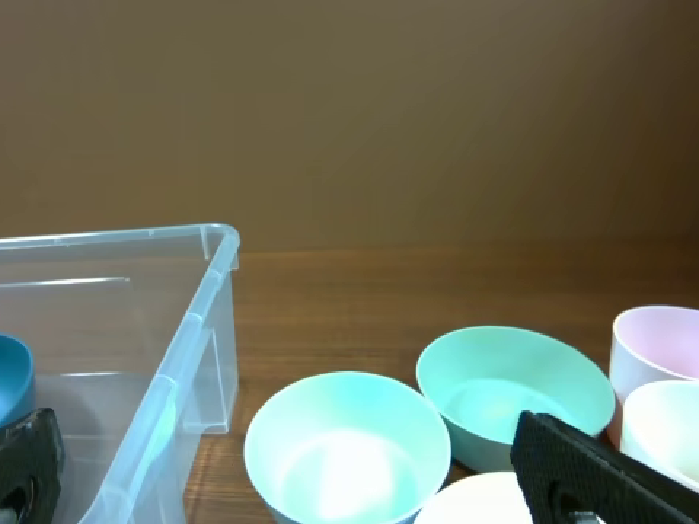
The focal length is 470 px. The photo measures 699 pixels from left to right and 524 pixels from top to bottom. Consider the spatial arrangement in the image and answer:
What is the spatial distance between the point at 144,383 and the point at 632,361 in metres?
0.354

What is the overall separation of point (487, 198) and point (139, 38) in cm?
45.7

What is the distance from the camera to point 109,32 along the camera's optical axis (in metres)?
0.511

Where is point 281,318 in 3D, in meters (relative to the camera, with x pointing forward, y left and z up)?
(0.482, 0.071, -0.058)

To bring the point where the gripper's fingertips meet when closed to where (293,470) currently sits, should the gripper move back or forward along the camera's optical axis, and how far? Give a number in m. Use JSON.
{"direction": "forward", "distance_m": 0.213}

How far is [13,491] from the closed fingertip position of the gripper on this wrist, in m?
0.051

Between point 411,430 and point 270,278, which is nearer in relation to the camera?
point 411,430

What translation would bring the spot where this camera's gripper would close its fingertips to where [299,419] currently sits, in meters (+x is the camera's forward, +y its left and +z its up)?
(0.224, 0.024, -0.072)

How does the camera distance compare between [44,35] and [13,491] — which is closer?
[13,491]

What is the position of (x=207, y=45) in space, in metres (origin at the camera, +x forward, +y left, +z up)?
(0.521, 0.162, 0.246)

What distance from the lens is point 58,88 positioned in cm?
53.5

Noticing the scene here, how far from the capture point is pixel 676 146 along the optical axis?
58.6 cm

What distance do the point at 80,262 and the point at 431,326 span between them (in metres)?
0.316

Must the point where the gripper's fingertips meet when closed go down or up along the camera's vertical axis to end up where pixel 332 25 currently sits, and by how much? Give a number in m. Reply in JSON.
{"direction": "up", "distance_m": 0.294}

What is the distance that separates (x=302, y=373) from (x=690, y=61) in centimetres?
53.3

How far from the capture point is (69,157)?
1.881ft

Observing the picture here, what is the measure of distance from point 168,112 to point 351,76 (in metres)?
0.224

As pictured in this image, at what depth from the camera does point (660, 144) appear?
585mm

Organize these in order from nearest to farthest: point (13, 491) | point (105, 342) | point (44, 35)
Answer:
point (13, 491) → point (105, 342) → point (44, 35)

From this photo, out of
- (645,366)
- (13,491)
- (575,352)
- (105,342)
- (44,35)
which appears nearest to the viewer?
(13,491)

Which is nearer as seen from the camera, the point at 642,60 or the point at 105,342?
the point at 105,342

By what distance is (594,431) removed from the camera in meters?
0.284

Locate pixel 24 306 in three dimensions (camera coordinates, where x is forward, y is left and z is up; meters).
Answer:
(0.369, 0.273, -0.037)

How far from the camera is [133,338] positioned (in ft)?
1.259

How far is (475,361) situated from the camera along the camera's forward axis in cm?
37.8

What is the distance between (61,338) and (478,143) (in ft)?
1.611

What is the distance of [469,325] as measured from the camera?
46.3cm
